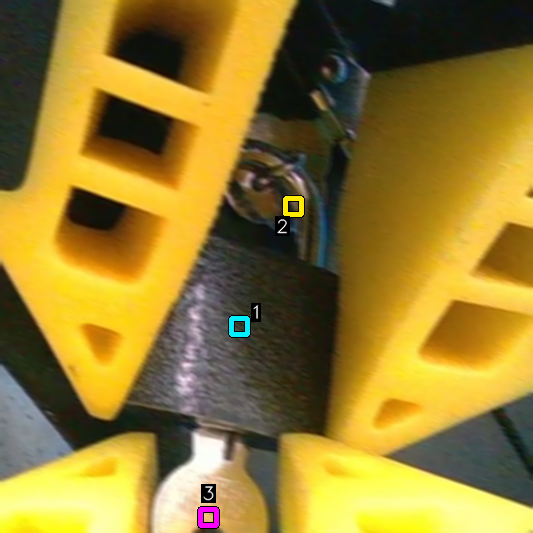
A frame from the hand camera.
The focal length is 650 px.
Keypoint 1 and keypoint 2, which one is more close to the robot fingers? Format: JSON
{"estimate": "keypoint 1"}
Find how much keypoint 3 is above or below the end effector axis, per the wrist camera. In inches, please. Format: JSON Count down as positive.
{"down_in": 0.1}
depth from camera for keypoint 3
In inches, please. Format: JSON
{"estimate_in": 3.5}
